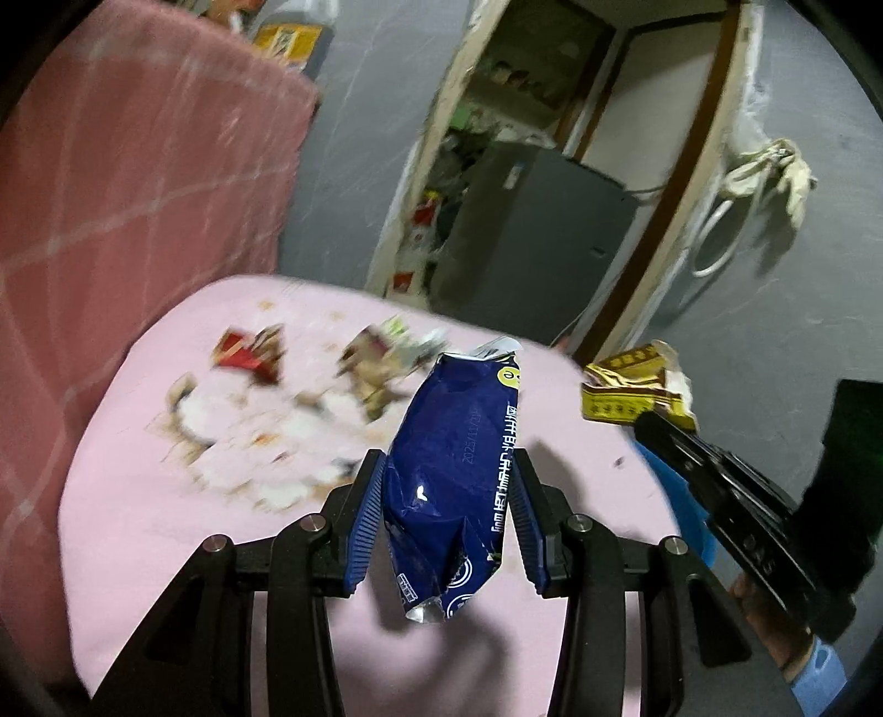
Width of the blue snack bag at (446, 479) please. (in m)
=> 0.042 m
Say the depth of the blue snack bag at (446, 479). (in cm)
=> 11.1 cm
